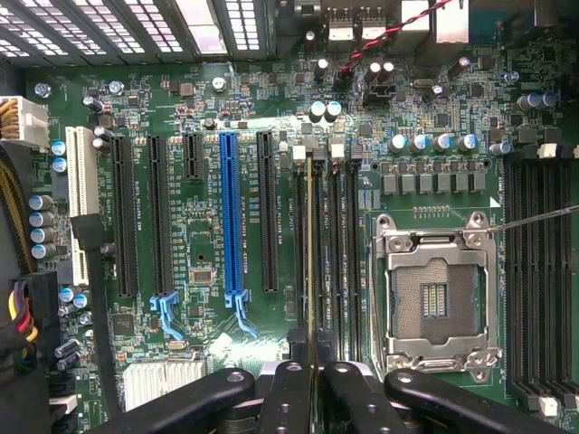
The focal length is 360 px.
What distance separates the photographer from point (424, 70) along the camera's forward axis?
0.679 ft

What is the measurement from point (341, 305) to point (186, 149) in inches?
4.93

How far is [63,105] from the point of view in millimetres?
202

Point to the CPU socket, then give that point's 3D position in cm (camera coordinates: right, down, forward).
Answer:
[434, 298], at (8.6, 4.5, 20.8)

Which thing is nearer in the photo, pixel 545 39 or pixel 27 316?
pixel 27 316

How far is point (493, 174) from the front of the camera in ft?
0.686

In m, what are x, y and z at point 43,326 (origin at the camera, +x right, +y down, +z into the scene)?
(-0.131, 0.057, 0.189)

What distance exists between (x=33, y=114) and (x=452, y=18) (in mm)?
224

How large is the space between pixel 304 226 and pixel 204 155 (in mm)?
70

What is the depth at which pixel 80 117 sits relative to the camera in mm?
203

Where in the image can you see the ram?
(310, 253)

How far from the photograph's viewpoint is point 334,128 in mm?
206

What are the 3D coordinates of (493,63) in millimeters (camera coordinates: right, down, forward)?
(121, -93, 208)

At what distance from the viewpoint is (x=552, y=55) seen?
209 mm

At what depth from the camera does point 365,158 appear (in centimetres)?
20.7

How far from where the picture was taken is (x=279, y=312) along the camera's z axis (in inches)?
8.20

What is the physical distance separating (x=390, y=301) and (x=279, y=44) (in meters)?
0.161

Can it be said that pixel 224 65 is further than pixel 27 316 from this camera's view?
Yes

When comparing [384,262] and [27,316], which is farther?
[384,262]
